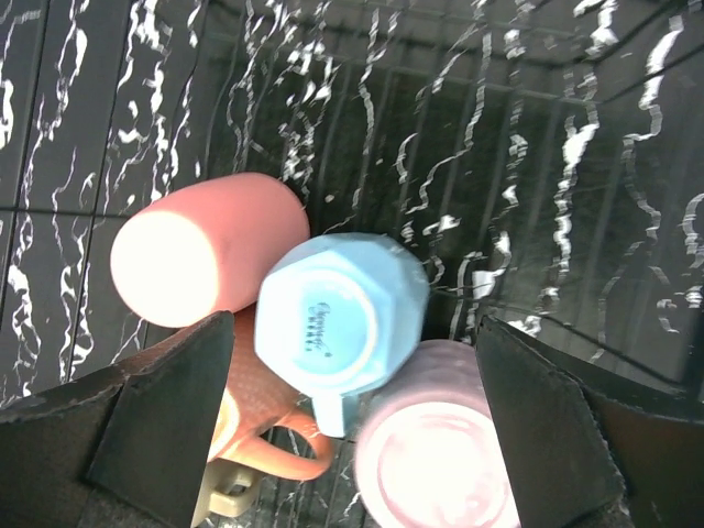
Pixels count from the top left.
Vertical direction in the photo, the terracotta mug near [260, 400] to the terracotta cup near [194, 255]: up.
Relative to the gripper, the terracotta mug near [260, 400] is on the left.
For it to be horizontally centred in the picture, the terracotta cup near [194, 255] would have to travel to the right.
